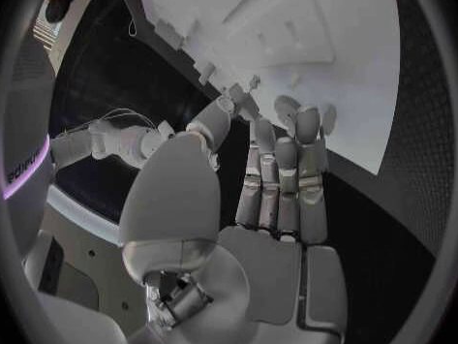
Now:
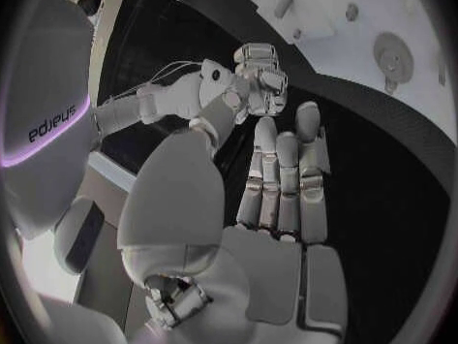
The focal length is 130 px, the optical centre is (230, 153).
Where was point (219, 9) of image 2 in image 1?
[166, 51]
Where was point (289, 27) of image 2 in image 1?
[217, 82]
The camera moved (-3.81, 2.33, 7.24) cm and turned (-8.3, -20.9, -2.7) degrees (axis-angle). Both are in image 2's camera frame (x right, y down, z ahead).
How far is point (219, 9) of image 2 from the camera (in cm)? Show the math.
Match in image 1: (166, 51)
Lens distortion: too large to triangulate
Depth ≈ 36.2 cm
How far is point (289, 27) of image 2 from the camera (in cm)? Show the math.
Match in image 1: (217, 82)
Lens distortion: too large to triangulate
Depth ≈ 21.1 cm
